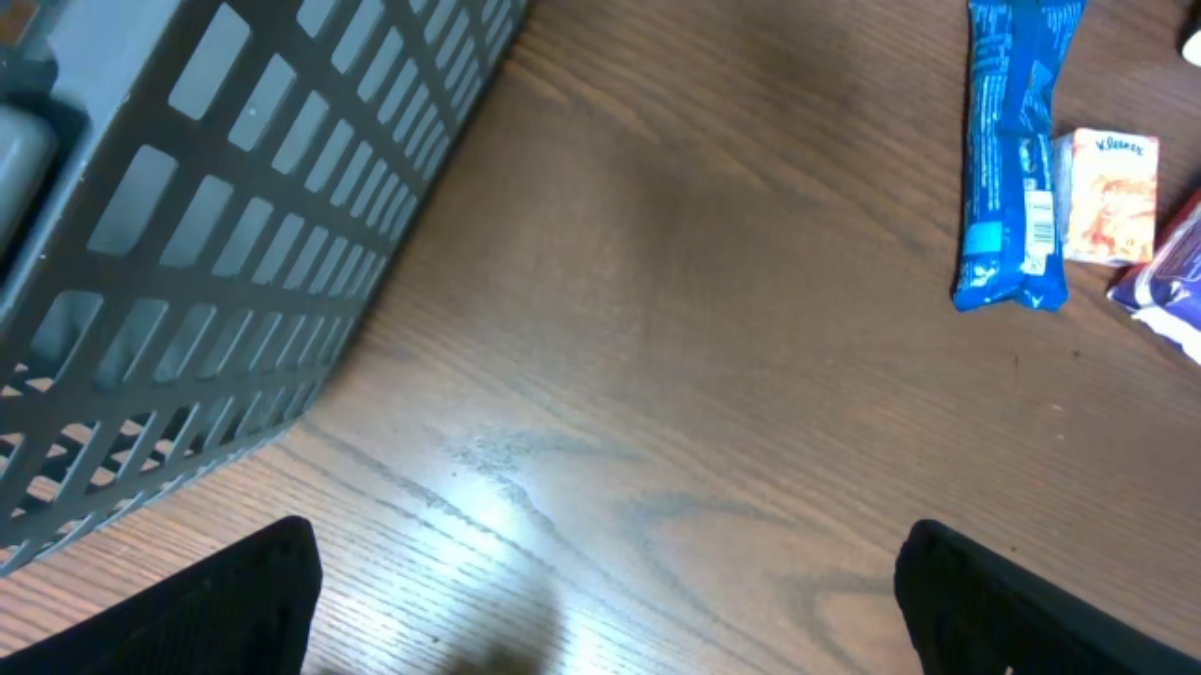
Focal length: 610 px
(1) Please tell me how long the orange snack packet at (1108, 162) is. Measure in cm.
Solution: 7.7cm
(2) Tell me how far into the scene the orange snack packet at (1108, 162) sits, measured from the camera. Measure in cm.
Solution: 35.2cm
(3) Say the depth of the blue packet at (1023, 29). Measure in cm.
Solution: 35.8cm
